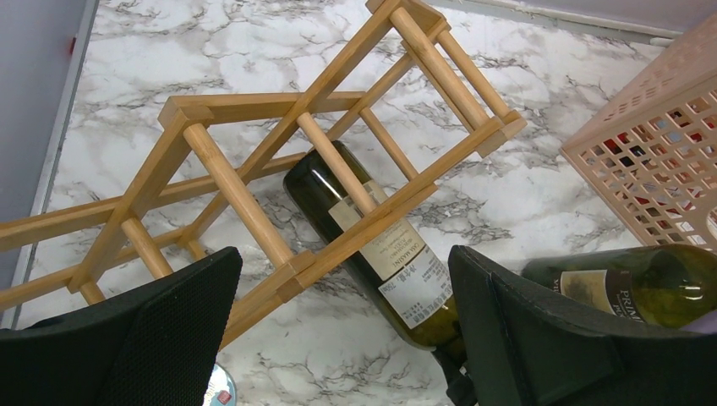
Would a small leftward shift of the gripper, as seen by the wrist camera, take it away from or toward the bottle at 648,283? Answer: Away from.
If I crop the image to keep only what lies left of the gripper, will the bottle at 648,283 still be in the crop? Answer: No.
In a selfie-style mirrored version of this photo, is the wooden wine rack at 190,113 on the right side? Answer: Yes.
